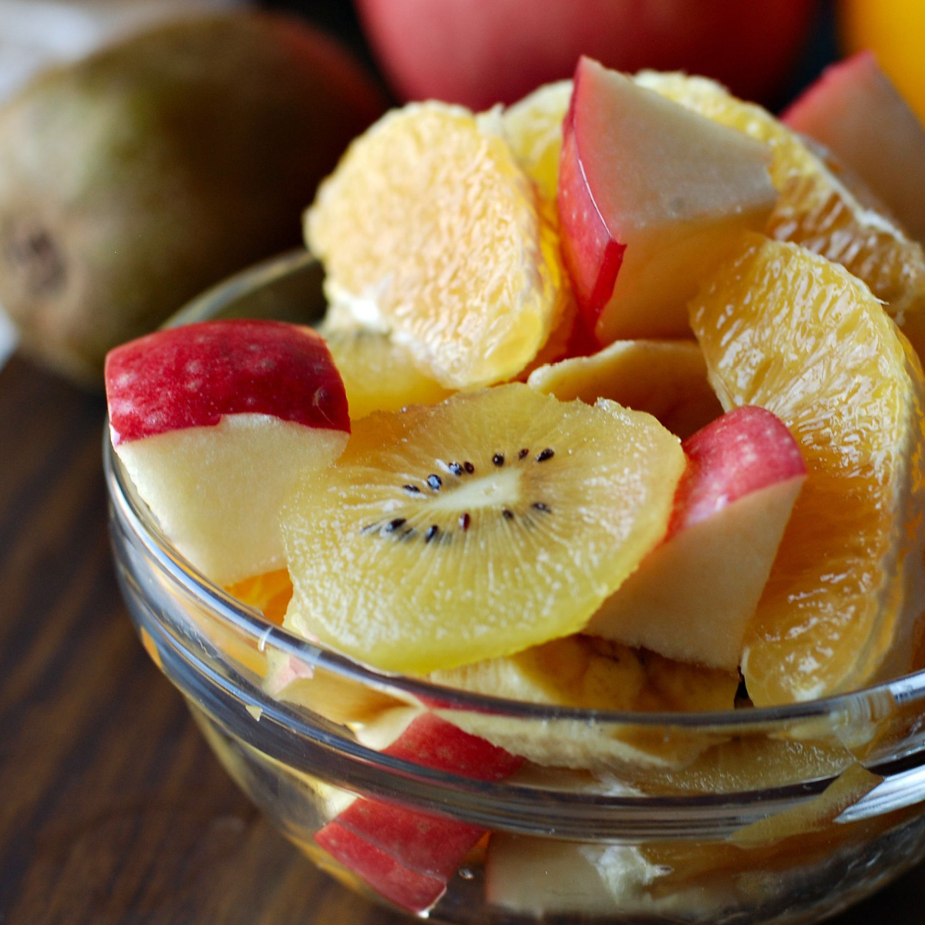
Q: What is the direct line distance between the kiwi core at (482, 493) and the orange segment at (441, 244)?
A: Around 44 mm
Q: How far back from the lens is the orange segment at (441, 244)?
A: Around 211 mm
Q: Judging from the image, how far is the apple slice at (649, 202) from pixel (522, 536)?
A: Around 48 mm
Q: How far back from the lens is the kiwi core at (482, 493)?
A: Around 182 mm
